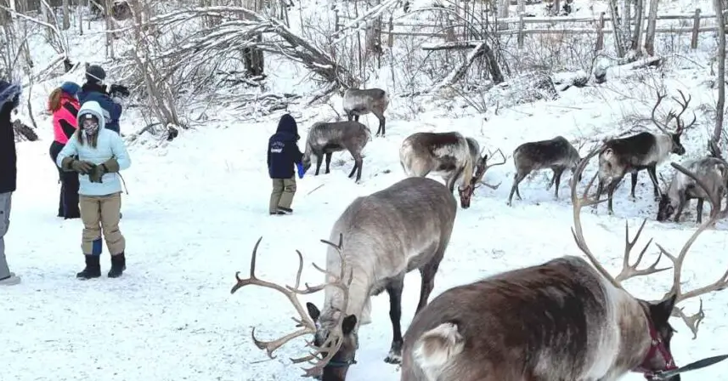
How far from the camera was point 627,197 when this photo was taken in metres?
13.4

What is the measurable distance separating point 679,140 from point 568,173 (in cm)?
217

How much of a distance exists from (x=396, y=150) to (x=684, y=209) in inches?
217

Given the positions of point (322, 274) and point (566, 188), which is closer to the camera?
point (322, 274)

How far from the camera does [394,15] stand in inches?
1118

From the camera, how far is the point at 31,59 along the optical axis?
28.6 m

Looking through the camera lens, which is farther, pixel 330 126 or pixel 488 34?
pixel 488 34

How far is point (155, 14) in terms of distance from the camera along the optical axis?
16028mm

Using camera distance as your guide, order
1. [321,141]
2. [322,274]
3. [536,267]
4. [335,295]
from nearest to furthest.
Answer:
1. [536,267]
2. [335,295]
3. [322,274]
4. [321,141]

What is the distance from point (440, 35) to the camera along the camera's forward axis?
19724mm

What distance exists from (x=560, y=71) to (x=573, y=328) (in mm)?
16731

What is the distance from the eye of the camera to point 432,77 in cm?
1965

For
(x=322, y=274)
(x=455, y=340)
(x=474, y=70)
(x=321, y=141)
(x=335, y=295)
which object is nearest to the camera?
(x=455, y=340)

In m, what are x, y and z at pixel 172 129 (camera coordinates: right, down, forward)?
(-4.18, -1.33, 15.16)

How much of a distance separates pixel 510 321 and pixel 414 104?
14709 mm

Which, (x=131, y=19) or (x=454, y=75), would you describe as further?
(x=454, y=75)

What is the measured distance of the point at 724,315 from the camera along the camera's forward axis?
5790mm

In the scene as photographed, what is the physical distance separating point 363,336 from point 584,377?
2776 millimetres

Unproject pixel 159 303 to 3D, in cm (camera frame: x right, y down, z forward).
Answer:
(-188, 104, 640)

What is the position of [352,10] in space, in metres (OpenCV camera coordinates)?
(-0.52, -7.98, 30.54)

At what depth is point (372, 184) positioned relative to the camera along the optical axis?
12.2 m

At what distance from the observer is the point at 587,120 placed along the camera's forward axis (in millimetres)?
15126

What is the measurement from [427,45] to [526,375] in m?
17.4
